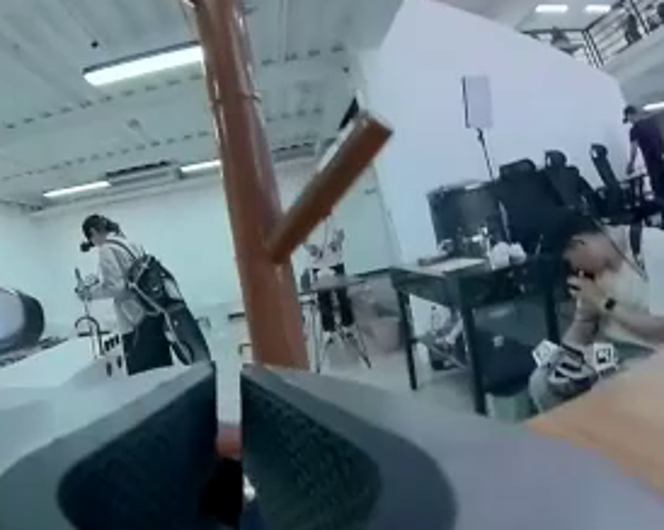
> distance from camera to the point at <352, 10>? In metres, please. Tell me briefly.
Seen from the camera, the point at <352, 10> lies at a depth of 2.7 m.
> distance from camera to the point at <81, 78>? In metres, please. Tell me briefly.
Seen from the camera, the point at <81, 78> lies at a depth of 2.5 m.
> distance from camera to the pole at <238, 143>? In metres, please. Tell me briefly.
Seen from the camera, the pole at <238, 143> lies at a depth of 0.2 m.
